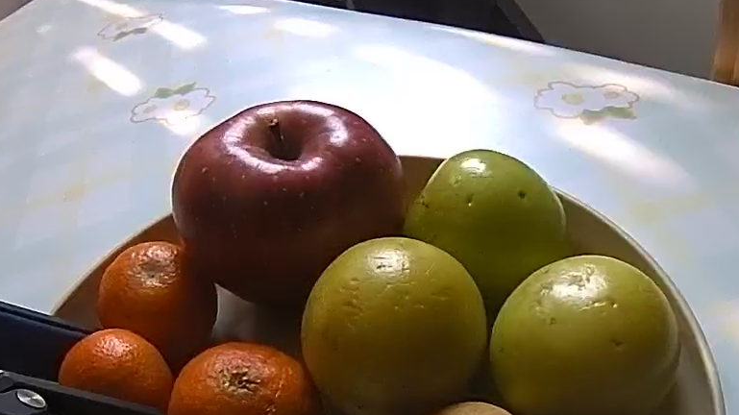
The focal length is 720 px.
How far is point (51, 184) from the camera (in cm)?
29.7
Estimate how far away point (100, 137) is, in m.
0.322
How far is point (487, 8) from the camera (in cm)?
73.9
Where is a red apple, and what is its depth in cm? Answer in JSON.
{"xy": [280, 187], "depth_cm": 18.7}
